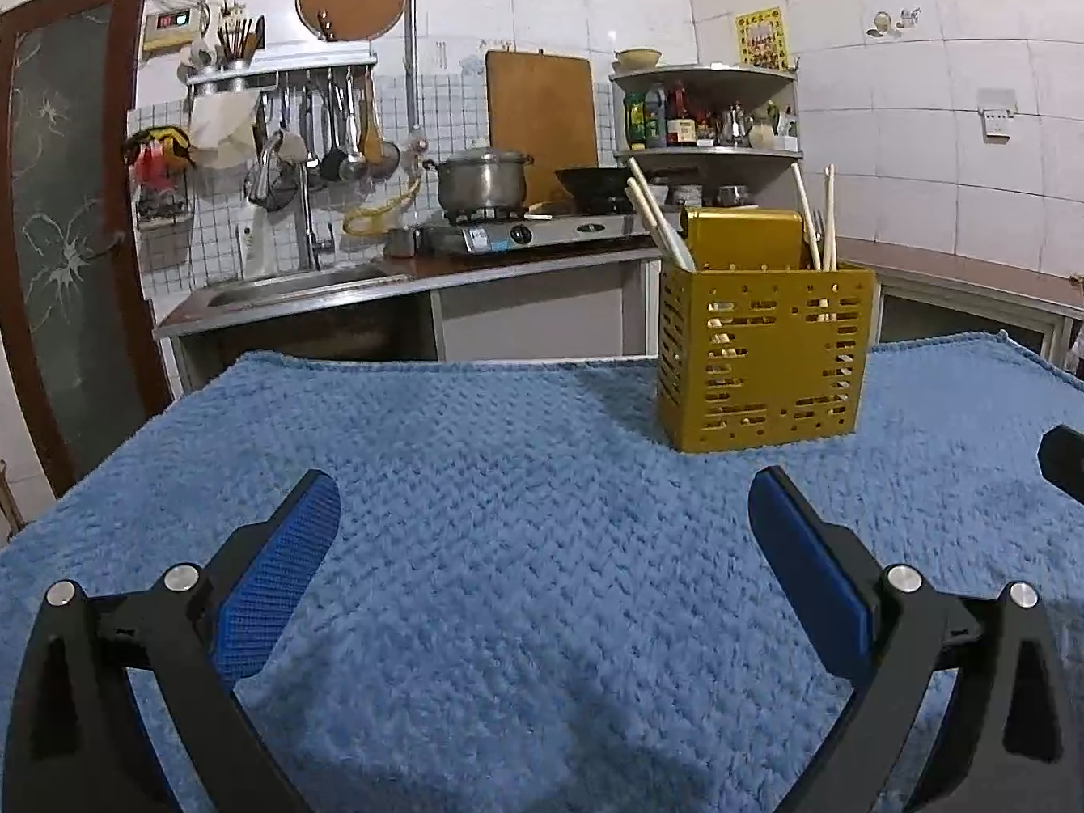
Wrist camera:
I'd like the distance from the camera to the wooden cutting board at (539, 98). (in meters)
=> Close to 1.65 m.
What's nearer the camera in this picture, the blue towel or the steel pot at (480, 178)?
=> I'd say the blue towel.
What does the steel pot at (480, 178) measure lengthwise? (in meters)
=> It's about 0.23 m long.
